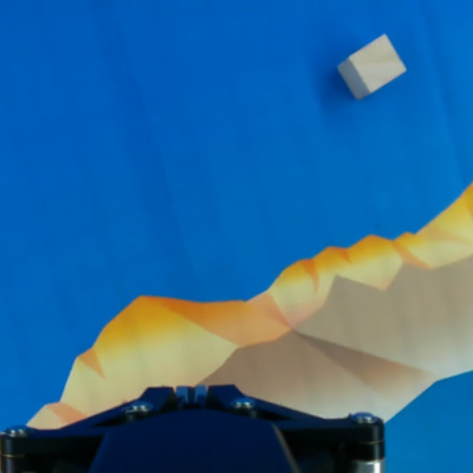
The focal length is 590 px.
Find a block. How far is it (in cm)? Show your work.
Pixel: (372, 66)
Edges: (360, 50), (383, 86)
Span in the image = √((383 - 360)² + (86 - 50)²) = 43 px
True span ≈ 3.0 cm
Distance from the camera = focal length · true span / span in the image = 590 · 3.0 / 43 = 41.2 cm
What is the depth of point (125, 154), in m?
0.44
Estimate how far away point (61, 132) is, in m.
0.44
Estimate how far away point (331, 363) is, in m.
0.46
